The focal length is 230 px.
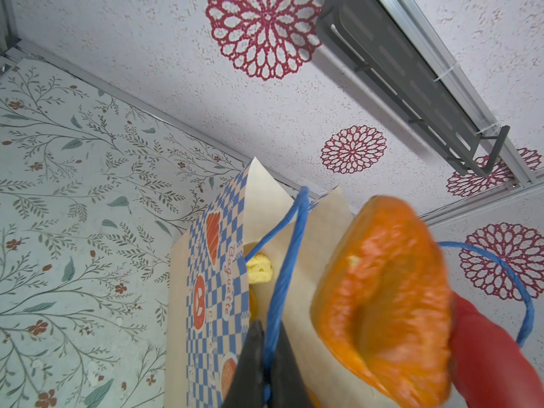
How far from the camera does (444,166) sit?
65.3 centimetres

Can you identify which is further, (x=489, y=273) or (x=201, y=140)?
(x=489, y=273)

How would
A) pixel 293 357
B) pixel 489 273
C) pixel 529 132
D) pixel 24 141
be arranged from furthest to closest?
pixel 489 273, pixel 529 132, pixel 24 141, pixel 293 357

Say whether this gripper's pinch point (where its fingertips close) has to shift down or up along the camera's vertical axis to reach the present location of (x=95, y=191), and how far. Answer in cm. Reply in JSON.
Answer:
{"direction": "up", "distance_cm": 6.9}

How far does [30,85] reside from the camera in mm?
373

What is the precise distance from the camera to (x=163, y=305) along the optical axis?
357mm

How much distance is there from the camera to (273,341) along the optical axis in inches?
3.02

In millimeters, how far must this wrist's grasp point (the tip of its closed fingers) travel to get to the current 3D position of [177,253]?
308

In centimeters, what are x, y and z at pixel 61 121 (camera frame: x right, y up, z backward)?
(-35.7, 13.1, -37.9)

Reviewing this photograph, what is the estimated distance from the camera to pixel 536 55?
40.9cm

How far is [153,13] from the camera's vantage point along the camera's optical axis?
1.241ft

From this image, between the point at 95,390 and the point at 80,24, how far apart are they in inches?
21.15

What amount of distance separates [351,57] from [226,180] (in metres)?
0.34

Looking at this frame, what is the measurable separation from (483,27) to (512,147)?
0.31 meters

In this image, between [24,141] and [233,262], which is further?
[24,141]

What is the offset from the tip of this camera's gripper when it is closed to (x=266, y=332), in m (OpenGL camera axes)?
(0.000, 0.008, 0.014)

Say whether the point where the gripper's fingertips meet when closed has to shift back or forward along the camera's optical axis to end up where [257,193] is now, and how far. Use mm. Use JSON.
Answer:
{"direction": "forward", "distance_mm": 157}

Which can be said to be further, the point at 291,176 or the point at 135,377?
the point at 291,176

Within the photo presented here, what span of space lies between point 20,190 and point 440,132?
2.180 feet

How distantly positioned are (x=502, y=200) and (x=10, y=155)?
3.688 feet

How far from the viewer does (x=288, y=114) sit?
1.735 ft

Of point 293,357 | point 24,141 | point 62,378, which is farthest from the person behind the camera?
point 24,141

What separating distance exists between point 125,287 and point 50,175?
19.6cm

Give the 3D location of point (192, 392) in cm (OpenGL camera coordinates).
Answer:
(-8.2, -18.2, -23.5)

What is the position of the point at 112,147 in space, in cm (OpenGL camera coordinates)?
(-29.2, 9.7, -41.1)

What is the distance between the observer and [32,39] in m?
0.41

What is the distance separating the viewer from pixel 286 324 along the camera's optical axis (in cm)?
32.0
